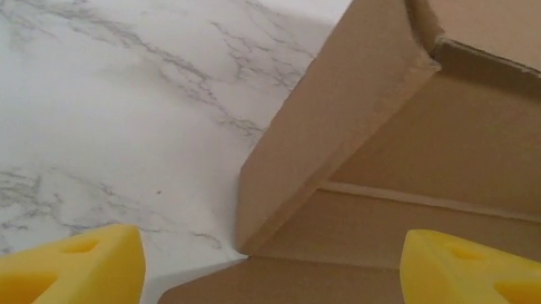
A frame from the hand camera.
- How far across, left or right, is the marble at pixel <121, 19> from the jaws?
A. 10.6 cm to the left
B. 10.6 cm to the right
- A. 10.6 cm to the left
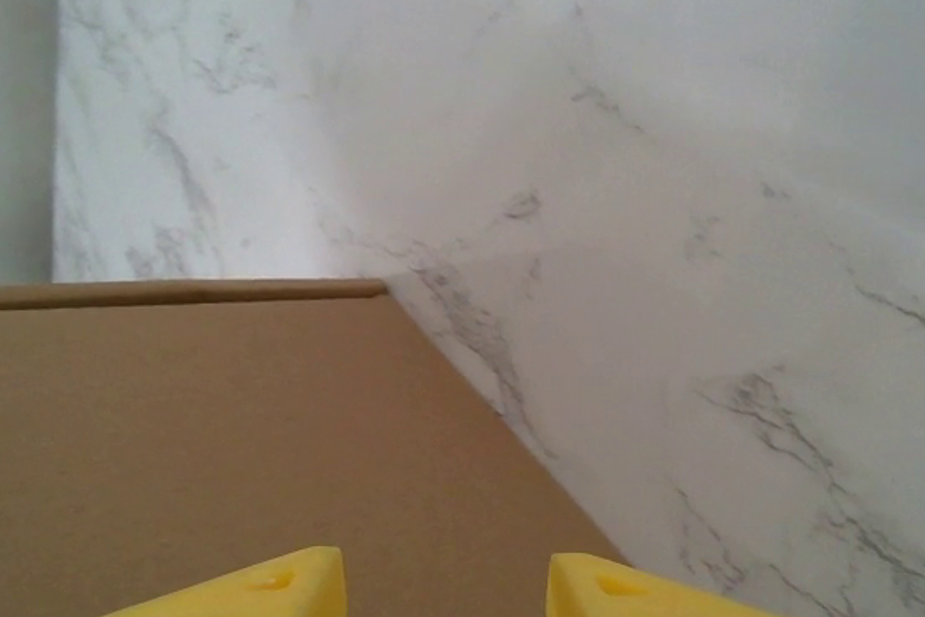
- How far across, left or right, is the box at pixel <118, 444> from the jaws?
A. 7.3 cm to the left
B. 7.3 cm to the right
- A. 7.3 cm to the left
